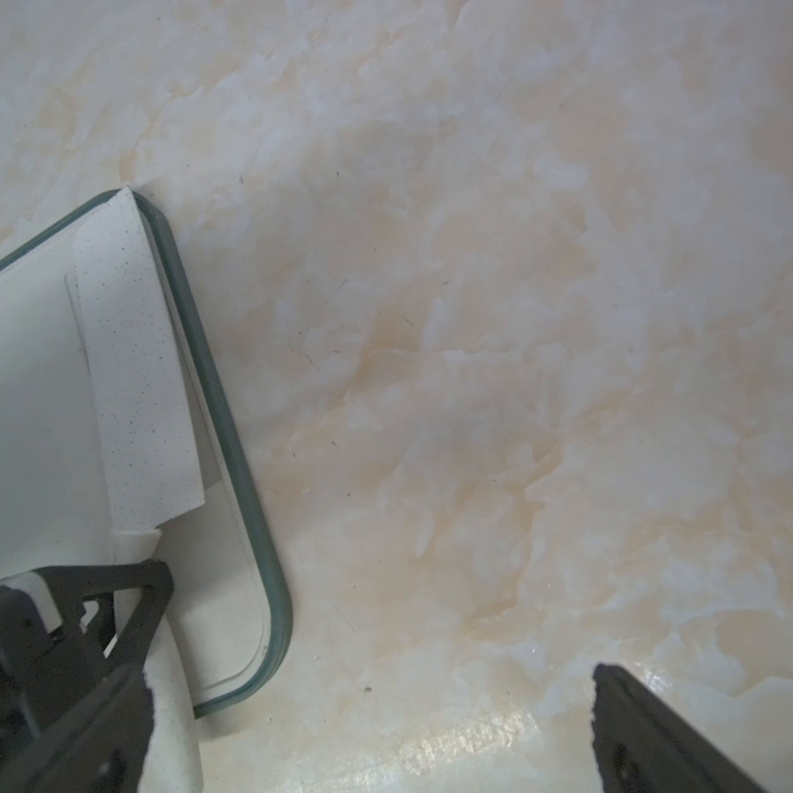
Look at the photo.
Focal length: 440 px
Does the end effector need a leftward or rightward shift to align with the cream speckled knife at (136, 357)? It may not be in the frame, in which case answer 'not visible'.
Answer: left
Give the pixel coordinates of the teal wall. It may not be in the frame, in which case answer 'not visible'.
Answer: not visible
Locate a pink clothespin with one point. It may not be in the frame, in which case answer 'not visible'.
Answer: not visible
